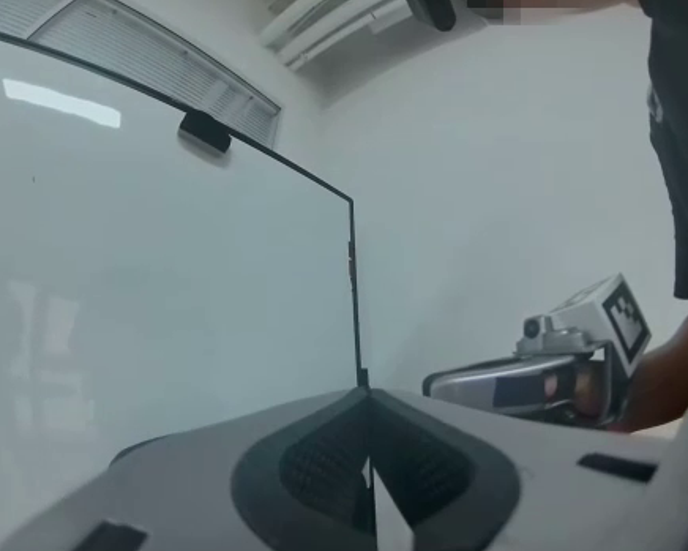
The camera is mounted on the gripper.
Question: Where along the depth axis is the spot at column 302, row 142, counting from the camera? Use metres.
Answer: 1.168

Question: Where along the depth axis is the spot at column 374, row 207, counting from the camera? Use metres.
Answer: 0.946

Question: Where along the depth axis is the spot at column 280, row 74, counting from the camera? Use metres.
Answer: 1.077

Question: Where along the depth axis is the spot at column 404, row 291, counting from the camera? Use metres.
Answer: 0.799

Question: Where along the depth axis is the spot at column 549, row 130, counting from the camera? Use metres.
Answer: 0.556

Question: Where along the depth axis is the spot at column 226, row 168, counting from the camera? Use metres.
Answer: 0.486

